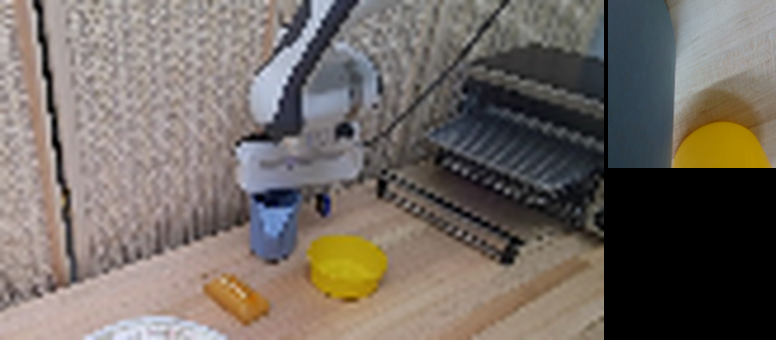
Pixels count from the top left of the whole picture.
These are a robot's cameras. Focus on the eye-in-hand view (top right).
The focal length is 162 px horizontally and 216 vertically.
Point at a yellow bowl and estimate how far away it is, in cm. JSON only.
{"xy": [721, 146], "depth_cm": 12.0}
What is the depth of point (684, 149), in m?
0.135
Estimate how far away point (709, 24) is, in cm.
10.2
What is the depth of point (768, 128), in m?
0.146
